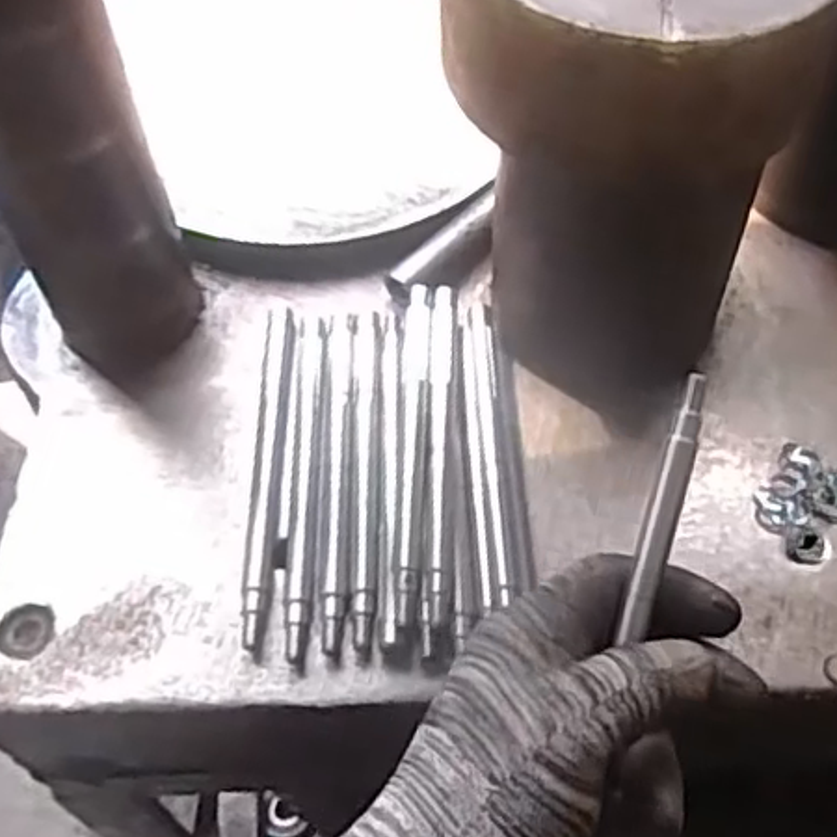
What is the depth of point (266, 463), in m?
0.466
